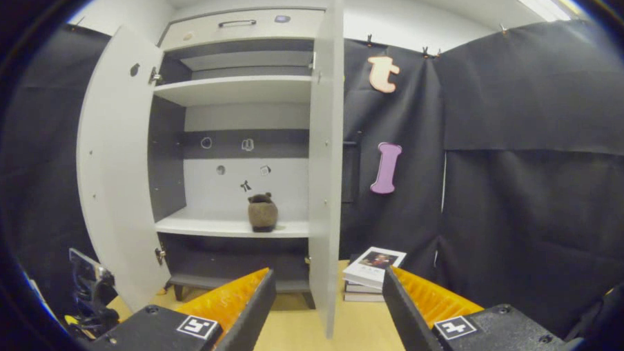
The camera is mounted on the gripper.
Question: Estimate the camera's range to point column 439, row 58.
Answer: 1.072 m

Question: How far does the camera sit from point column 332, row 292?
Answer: 0.328 m

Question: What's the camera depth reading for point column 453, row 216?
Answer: 1.042 m

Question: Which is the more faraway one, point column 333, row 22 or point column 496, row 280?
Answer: Point column 496, row 280

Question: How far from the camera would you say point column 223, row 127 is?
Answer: 0.789 m

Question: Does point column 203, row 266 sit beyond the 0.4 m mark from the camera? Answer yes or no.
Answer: Yes

